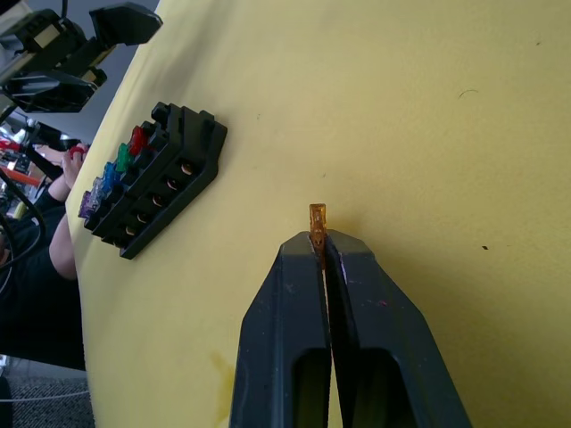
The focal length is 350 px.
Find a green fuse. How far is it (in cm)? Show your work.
Position in the image: (123, 156)
Edge pixels: (122, 172), (127, 144)
Apparent span = sqrt((127 - 122)^2 + (172 - 144)^2) = 28 px
Real span ≈ 1.6 cm
Distance from the camera = focal length * real span / apparent span = 350 * 1.6 / 28 = 20.0 cm
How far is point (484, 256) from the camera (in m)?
0.077
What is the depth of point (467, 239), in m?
0.080
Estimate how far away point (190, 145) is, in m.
0.173
